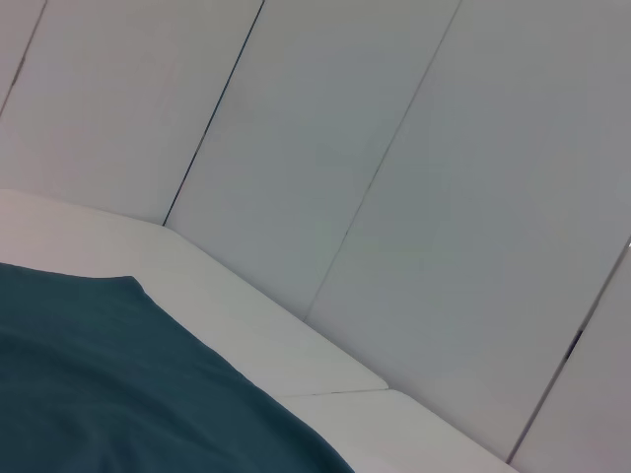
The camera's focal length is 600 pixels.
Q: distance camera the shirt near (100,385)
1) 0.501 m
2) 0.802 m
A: 1
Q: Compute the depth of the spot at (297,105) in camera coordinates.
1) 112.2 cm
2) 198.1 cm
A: 1
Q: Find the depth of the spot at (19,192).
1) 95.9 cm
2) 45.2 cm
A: 1
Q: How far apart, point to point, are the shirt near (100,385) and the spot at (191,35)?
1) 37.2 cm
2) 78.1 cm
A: 2
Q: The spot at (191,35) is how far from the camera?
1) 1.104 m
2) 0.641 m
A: 1
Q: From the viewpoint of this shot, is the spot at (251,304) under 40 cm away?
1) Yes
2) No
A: 2
